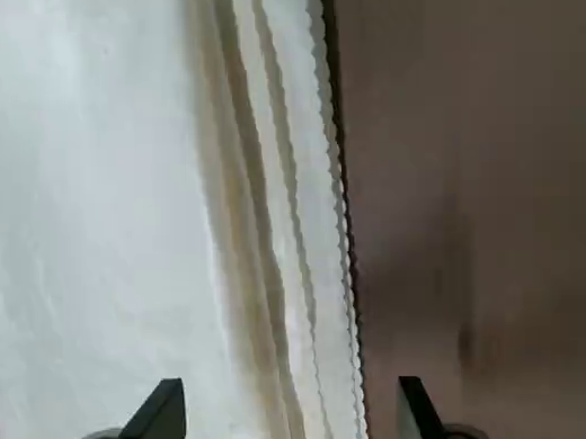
### What distance is the cloth at pixel (125, 187) from the camera at (millimeters)? Leave out the unit.
222

### What is the distance between the camera and point (525, 185) (millimeters)? Leave out the unit.
126

### Estimate the distance that separates the cloth at pixel (125, 187) and point (367, 329). Use millimeters. Leave out the unit.
138

### How much distance separates the camera from point (367, 329) (millimeters)? Leave out the unit.
168

### Checking: how far is point (444, 117) from my camera right now (millimeters)? Leave out the unit.
136

### Compare the depth of point (453, 307) and point (25, 227); which is closer to the camera?
point (453, 307)

### checking depth order, point (390, 101) or point (231, 414) nearer the camera?
point (390, 101)

